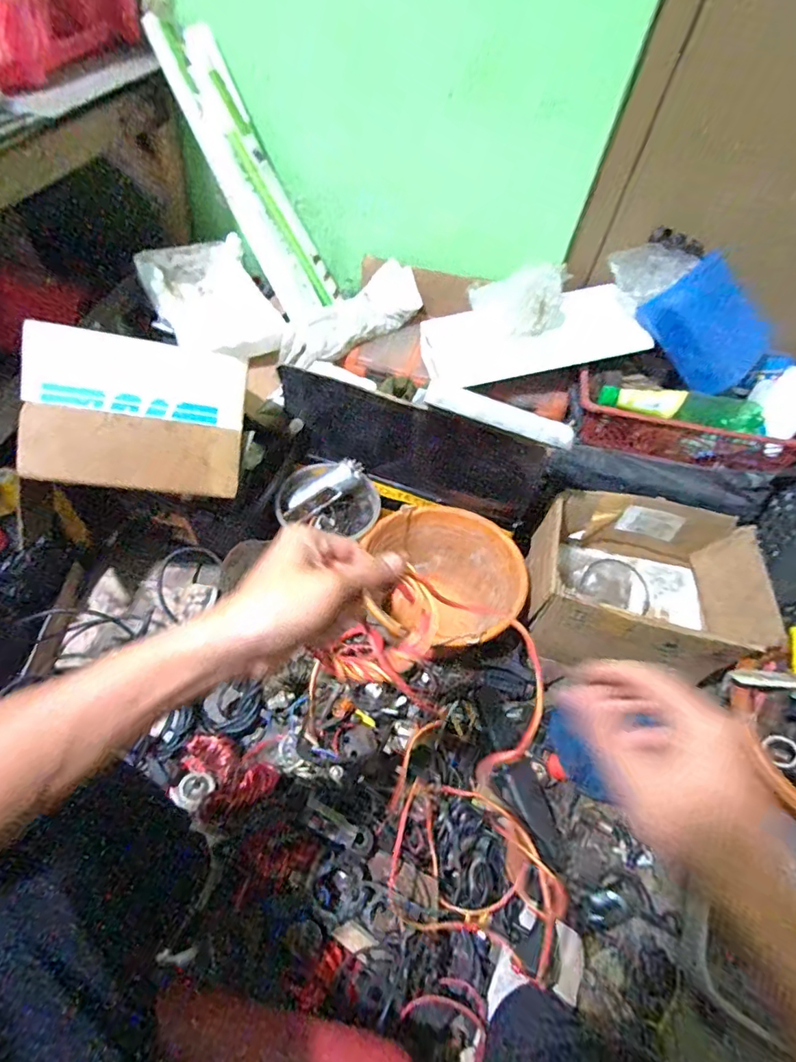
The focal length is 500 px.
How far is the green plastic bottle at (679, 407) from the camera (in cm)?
76.8
